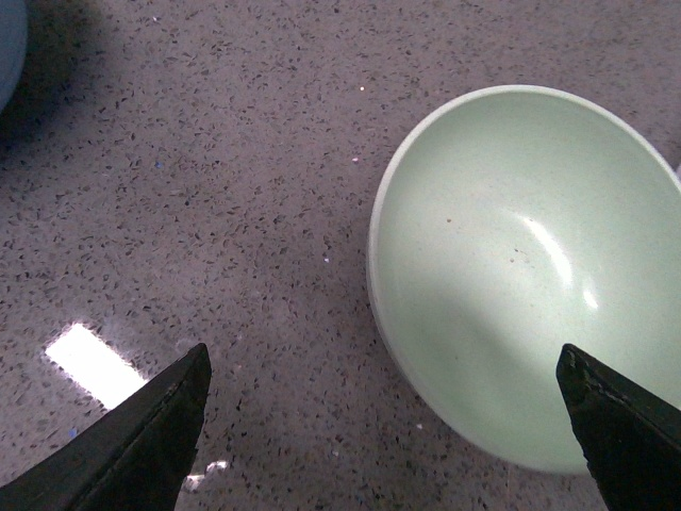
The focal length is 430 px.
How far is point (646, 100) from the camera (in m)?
0.26
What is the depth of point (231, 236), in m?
0.18
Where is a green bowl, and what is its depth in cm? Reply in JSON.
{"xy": [520, 270], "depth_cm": 20.1}
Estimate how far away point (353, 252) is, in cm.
19.4
